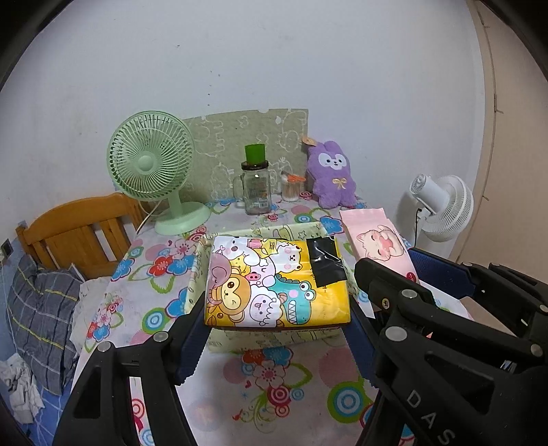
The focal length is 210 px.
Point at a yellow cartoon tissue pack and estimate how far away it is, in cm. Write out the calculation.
Pixel: (274, 284)
Opposite edges: (206, 283), (346, 284)
Size in pixels = sqrt((346 - 206)^2 + (284 - 283)^2) = 140 px
Real size: about 7.2 cm
Distance from the camera = focal length * real size / size in pixels = 210 * 7.2 / 140 = 10.8 cm
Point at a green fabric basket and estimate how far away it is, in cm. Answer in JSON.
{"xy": [267, 338], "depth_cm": 23.6}
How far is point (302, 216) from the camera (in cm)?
55.1
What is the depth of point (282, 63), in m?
0.463
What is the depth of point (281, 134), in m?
0.594
